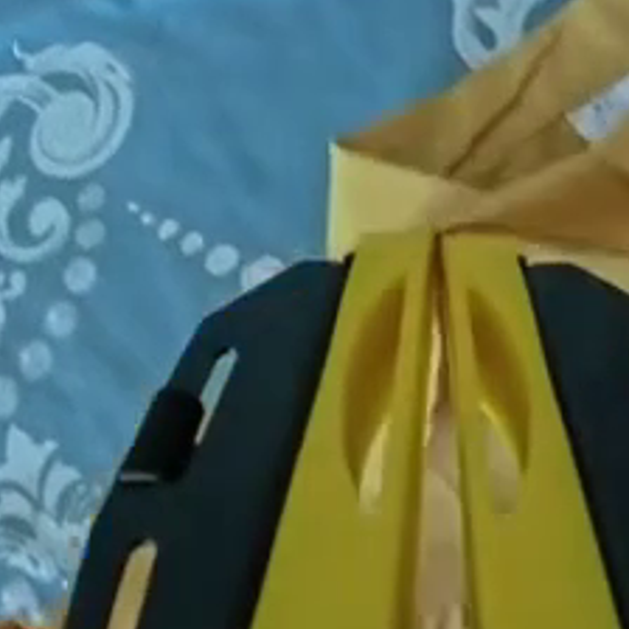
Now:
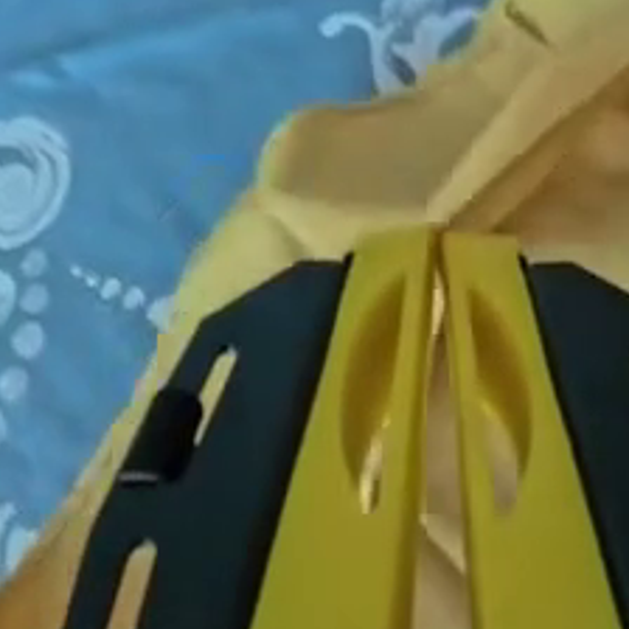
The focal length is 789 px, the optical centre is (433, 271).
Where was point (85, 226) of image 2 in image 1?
[145, 163]
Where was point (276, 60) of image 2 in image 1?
[354, 10]
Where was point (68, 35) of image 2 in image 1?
out of view
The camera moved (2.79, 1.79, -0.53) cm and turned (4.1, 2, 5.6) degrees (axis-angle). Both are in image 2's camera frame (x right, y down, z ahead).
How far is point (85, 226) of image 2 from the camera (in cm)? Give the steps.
Same point in image 1: (145, 163)
Lens distortion: too large to triangulate
Depth by eye ≈ 61.6 cm
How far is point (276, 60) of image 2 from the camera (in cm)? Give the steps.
Same point in image 1: (354, 10)
Lens distortion: too large to triangulate
Depth by eye ≈ 64.4 cm
